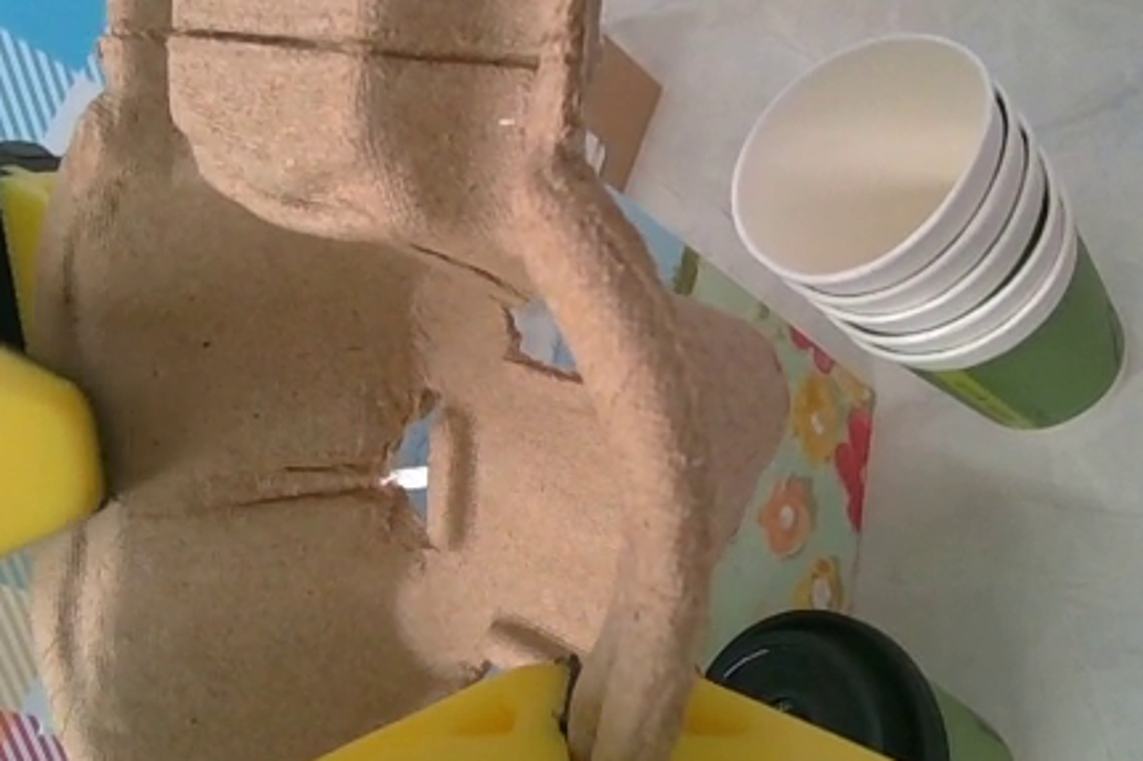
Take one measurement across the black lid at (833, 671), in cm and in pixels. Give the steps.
Actual size ≈ 6.5 cm
Edge pixels: (742, 632), (939, 717)
Size in pixels = sqrt((939 - 742)^2 + (717 - 632)^2) = 215 px
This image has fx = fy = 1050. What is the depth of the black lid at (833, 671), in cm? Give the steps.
Depth = focal length * actual size / size in pixels = 1050 * 6.5 / 215 = 31.7 cm
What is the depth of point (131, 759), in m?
0.115
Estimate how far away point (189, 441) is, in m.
0.115
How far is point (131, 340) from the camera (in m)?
0.112
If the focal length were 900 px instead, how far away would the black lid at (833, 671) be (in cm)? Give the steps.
Depth = focal length * actual size / size in pixels = 900 * 6.5 / 215 = 27.2 cm
